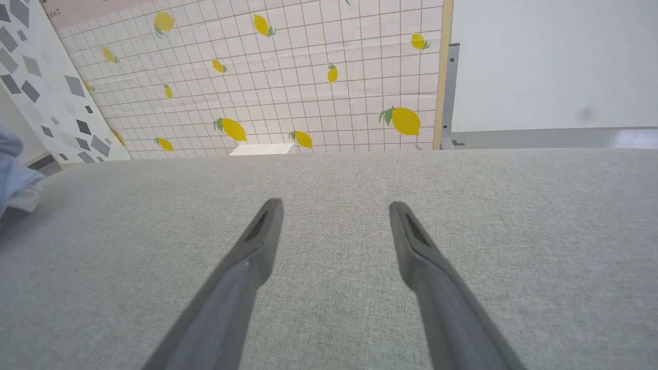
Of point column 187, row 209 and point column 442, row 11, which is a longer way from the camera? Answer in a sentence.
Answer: Between point column 187, row 209 and point column 442, row 11, the one lying at greater depth is point column 442, row 11.
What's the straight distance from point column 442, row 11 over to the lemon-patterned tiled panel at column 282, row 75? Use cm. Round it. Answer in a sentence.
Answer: The segment joining point column 442, row 11 and the lemon-patterned tiled panel at column 282, row 75 has a length of 45 cm.
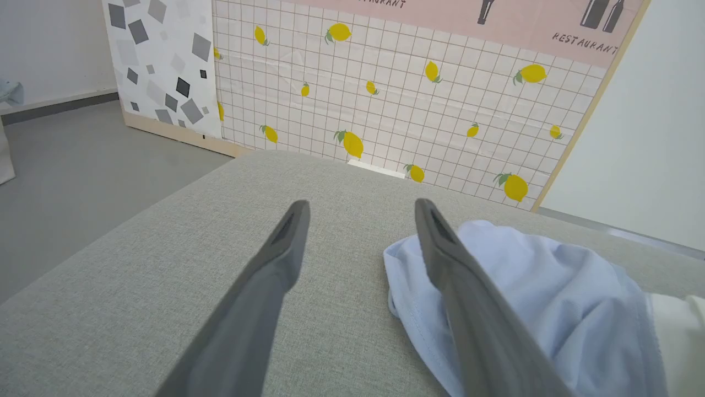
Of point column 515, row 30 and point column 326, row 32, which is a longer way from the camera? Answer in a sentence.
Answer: Between point column 515, row 30 and point column 326, row 32, the one lying at greater depth is point column 326, row 32.
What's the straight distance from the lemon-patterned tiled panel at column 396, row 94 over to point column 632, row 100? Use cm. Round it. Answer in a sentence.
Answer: The segment joining the lemon-patterned tiled panel at column 396, row 94 and point column 632, row 100 has a length of 78 cm.
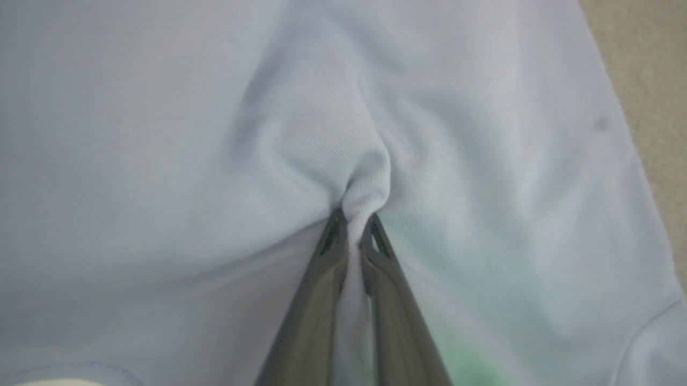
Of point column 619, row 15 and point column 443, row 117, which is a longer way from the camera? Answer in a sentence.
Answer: Between point column 619, row 15 and point column 443, row 117, the one lying at greater depth is point column 619, row 15.
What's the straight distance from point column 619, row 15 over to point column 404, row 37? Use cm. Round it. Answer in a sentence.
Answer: The segment joining point column 619, row 15 and point column 404, row 37 has a length of 12 cm.
